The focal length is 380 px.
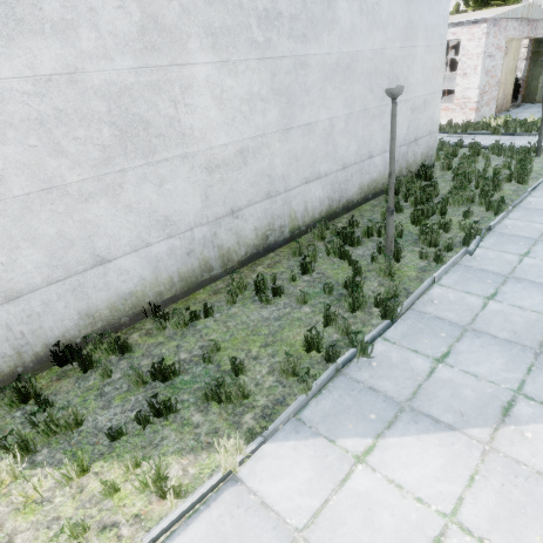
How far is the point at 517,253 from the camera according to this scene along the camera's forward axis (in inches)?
296

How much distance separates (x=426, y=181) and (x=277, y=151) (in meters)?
6.76

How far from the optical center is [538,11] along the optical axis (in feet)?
76.8

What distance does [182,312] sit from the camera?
6.59 meters

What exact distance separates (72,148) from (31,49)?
119cm

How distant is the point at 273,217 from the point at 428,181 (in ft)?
22.4

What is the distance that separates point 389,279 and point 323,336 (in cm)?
187

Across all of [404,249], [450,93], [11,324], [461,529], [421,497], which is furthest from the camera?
[450,93]

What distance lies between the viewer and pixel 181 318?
21.9 feet

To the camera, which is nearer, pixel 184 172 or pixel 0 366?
pixel 0 366

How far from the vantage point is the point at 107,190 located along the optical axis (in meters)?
6.21

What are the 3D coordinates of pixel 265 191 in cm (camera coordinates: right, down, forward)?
(-9, -174, 852)

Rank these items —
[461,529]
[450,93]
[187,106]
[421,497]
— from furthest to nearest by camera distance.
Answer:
[450,93] → [187,106] → [421,497] → [461,529]

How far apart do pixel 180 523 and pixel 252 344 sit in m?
2.81

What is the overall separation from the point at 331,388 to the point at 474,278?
3923mm

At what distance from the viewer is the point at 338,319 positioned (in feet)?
19.5

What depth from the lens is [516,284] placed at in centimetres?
652

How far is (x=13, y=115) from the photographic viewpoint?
17.1ft

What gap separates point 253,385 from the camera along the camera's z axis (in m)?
5.20

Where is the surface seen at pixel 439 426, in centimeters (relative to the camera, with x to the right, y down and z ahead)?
(198, 182, 414)

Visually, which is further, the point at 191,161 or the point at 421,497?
the point at 191,161

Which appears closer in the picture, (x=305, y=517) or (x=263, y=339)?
(x=305, y=517)

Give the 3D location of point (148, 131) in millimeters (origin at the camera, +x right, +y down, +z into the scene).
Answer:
(-1963, -2238, 6443)
